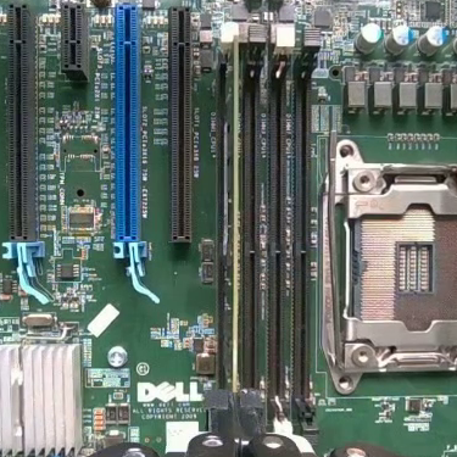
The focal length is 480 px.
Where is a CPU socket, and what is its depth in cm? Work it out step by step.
Position in the image: (412, 233)
Edge pixels: (410, 165), (415, 371)
Apparent size = sqrt((415 - 410)^2 + (371 - 165)^2) = 206 px
True size: about 8.5 cm
Depth = focal length * true size / apparent size = 480 * 8.5 / 206 = 19.8 cm
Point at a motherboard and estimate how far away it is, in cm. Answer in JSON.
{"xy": [221, 178], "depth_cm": 19.5}
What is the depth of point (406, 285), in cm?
19.8
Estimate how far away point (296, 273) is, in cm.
19.5
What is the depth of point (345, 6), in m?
0.197
